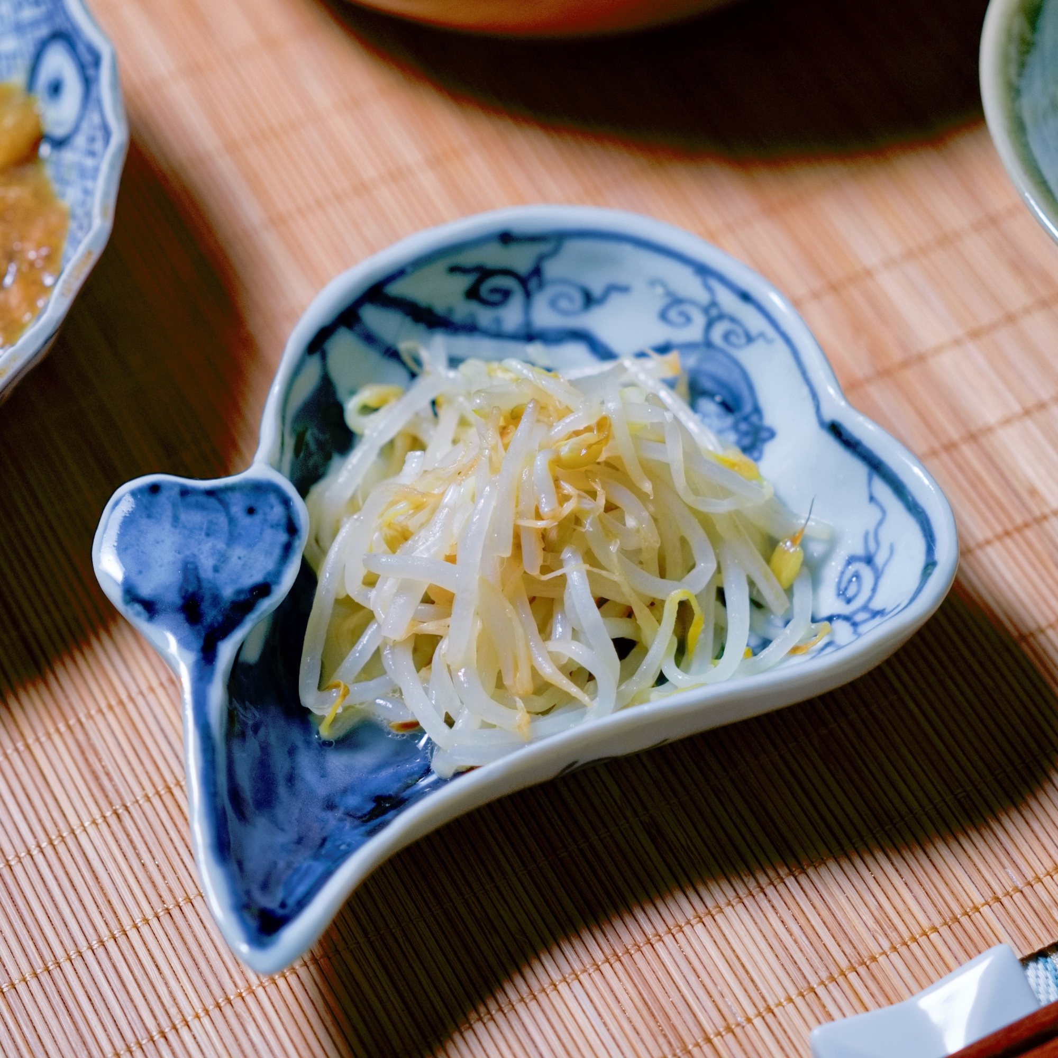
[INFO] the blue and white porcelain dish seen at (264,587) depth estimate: 26 cm.
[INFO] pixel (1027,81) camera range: 29 cm.
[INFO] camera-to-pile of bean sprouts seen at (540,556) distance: 27 cm.
